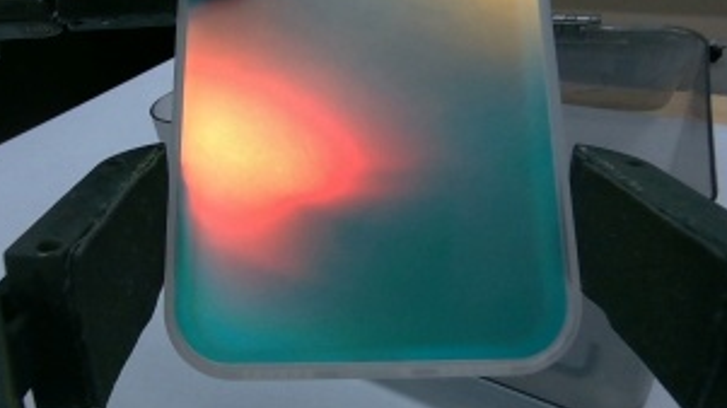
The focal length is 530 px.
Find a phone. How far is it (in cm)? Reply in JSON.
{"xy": [370, 257], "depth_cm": 8.9}
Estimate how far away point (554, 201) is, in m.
0.09
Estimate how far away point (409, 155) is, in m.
0.11
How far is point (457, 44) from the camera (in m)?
0.12
